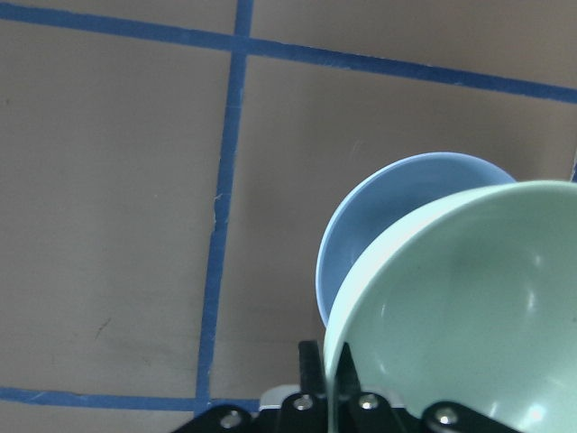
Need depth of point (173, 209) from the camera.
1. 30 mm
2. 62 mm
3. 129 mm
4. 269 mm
4
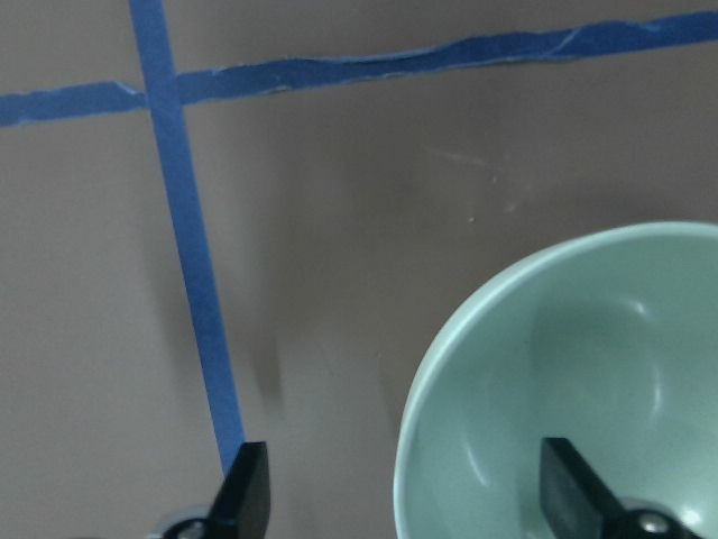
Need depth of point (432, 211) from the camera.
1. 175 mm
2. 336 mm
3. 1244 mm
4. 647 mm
1
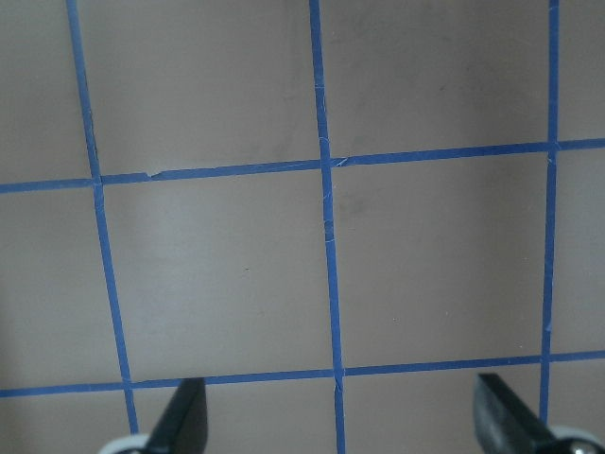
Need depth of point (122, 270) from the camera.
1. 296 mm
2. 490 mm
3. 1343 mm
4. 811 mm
2
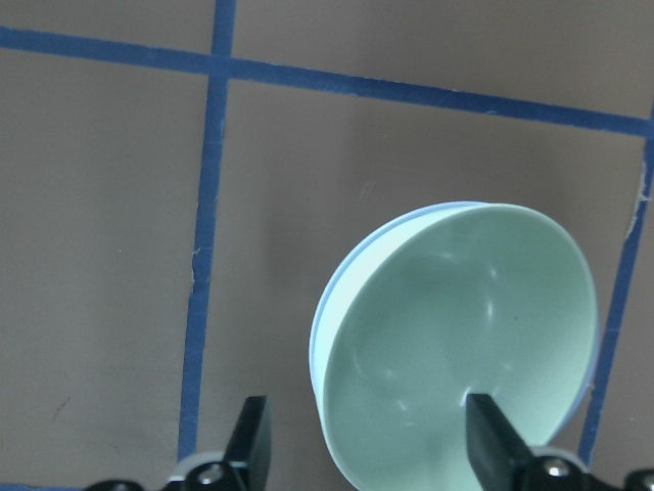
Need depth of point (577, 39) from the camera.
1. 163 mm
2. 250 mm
2
